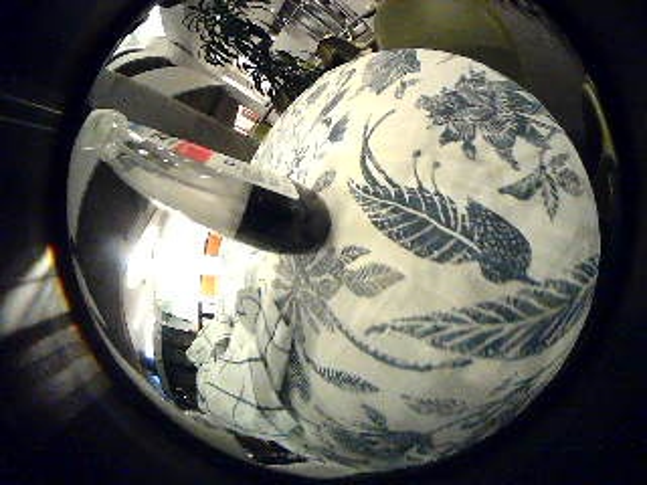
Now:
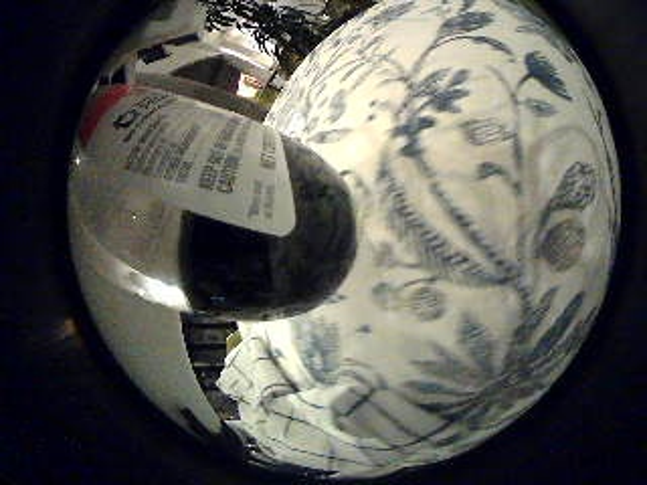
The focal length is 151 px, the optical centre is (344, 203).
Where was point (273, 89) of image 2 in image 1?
[268, 125]
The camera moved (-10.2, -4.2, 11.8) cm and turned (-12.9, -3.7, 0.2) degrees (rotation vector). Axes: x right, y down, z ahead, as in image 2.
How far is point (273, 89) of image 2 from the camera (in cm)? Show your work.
In image 1: (268, 125)
Lens distortion: too large to triangulate
Estimated depth ≈ 226.6 cm
